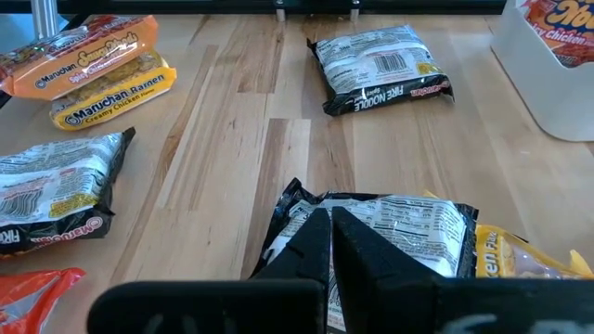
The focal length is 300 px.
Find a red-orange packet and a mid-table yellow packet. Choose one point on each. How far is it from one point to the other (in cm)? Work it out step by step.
Red-orange packet: pixel (560, 19), depth ≈ 29.8 cm
Mid-table yellow packet: pixel (143, 79), depth ≈ 32.8 cm
Difference in the image plane ≈ 43.5 cm
Depth difference = 32.8 - 29.8 = 3.0 cm
Total distance = sqrt(difference in the image plane^2 + depth difference^2) = sqrt(43.5^2 + 3.0^2) = 43.6 cm
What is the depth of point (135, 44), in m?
0.306
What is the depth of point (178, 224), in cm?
25.4
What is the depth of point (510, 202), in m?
0.255
